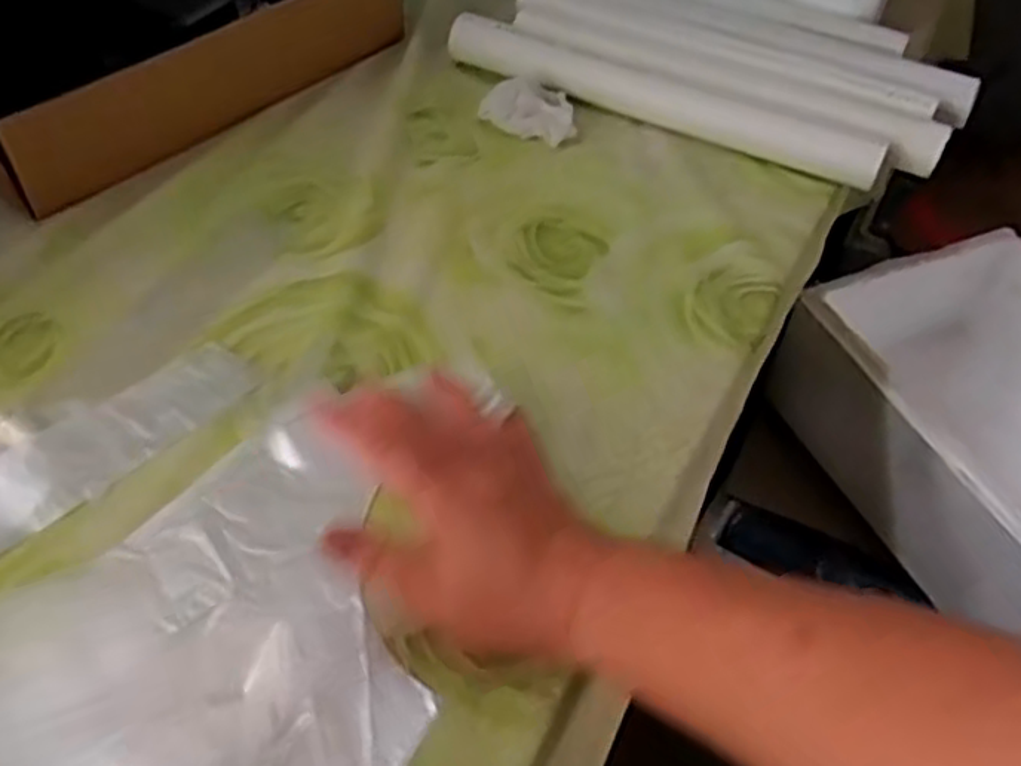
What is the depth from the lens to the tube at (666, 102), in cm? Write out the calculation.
Opposite edges: (451, 32), (881, 169)
Physical size across the view ≈ 34.9 cm
Apparent size = sqrt((881 - 451)^2 + (169 - 32)^2) = 451 px
Focal length ≈ 910 px
Depth = focal length * physical size / apparent size = 910 * 34.9 / 451 = 70.4 cm
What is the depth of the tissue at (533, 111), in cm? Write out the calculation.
Opposite edges: (482, 99), (577, 133)
Physical size across the view ≈ 7.9 cm
Apparent size = sqrt((577 - 482)^2 + (133 - 99)^2) = 101 px
Depth = focal length * physical size / apparent size = 910 * 7.9 / 101 = 71.2 cm
